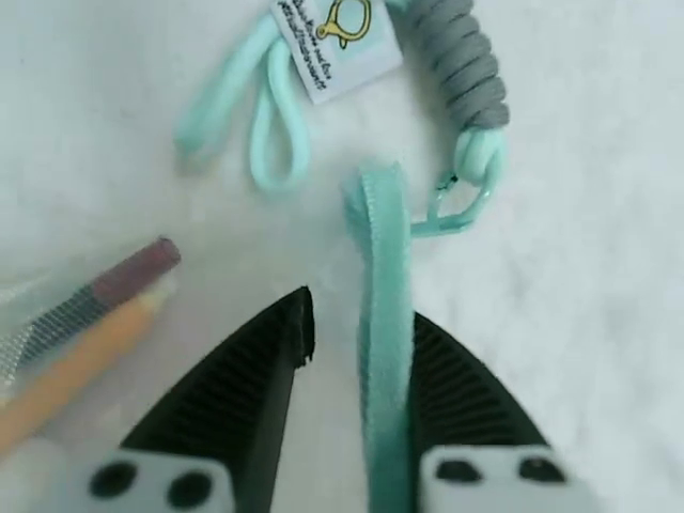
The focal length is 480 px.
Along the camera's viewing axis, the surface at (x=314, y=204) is 5.5 inches out.
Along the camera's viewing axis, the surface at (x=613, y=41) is 5.0 inches out.
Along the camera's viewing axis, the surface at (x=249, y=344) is 4.5 inches out.
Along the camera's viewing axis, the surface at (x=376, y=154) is 5.4 inches out.
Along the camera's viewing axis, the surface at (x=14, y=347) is 5.7 inches out.
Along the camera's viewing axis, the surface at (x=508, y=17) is 5.1 inches out.
